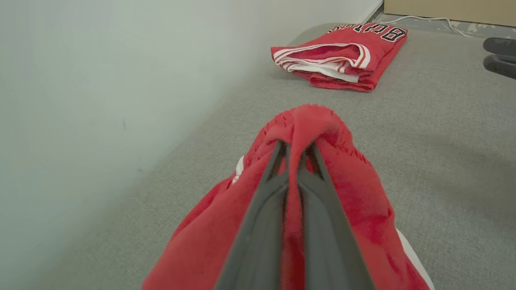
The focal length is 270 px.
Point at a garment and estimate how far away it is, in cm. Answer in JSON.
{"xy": [340, 61], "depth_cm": 38.7}
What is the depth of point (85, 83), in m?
0.363
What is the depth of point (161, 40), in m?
0.443
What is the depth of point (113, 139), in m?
0.411
